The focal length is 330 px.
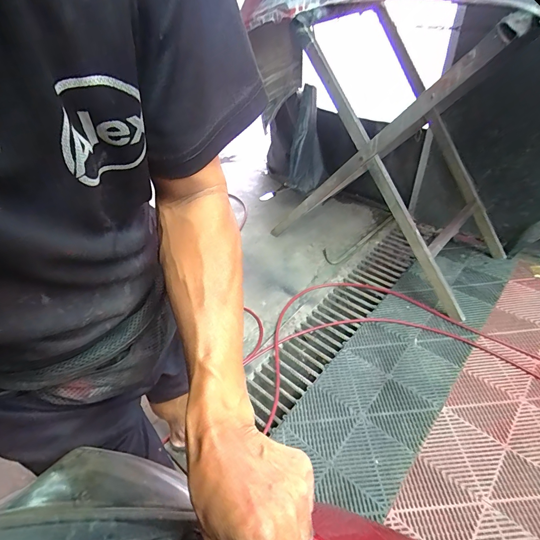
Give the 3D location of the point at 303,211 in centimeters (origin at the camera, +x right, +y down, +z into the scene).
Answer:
(16.6, -28.8, 163.8)

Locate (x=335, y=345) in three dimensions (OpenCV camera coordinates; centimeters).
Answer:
(28.0, 32.4, 138.6)

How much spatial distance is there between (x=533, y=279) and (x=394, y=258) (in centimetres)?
62.6

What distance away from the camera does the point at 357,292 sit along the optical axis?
1623 millimetres

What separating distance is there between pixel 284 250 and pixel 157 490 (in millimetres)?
1511

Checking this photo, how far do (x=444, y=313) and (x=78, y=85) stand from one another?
5.000ft

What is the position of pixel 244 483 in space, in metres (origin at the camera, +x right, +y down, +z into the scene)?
(-0.018, 0.151, 0.227)

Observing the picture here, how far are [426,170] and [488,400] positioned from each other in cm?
115.3

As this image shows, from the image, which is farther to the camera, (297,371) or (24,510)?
(297,371)

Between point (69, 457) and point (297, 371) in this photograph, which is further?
point (297, 371)

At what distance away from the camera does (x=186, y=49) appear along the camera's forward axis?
0.759ft

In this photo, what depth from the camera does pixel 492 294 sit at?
149.0cm

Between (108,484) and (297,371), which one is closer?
(108,484)

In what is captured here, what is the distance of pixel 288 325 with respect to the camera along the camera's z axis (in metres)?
1.484

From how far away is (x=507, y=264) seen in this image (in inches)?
64.62

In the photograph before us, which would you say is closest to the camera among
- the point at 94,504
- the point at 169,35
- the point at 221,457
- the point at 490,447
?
the point at 169,35

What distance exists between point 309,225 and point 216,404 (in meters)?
1.710

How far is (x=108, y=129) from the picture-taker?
0.219 meters

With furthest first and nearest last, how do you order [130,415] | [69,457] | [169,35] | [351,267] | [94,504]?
[351,267], [130,415], [69,457], [94,504], [169,35]

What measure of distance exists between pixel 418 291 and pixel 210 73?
4.827 ft

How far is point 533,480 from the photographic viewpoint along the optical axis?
0.974 meters

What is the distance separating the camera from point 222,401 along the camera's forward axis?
27.3cm

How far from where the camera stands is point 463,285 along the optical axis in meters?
1.538
